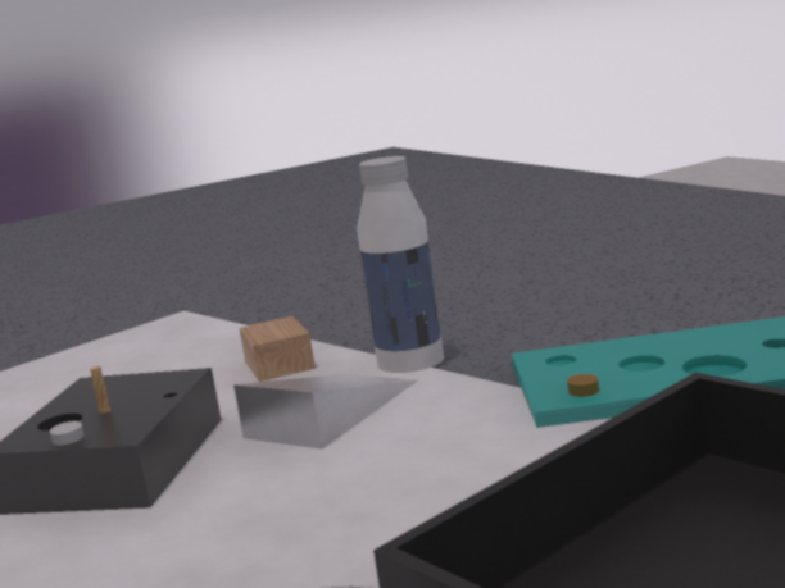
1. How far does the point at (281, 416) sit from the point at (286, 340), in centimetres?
12 cm
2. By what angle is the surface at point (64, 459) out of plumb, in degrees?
0°
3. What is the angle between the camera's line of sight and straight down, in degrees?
75°
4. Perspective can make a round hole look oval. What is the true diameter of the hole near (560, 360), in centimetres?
2 cm
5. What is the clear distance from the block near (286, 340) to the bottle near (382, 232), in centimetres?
4 cm
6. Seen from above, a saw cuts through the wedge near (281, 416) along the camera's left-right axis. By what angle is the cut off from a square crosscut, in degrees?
34°
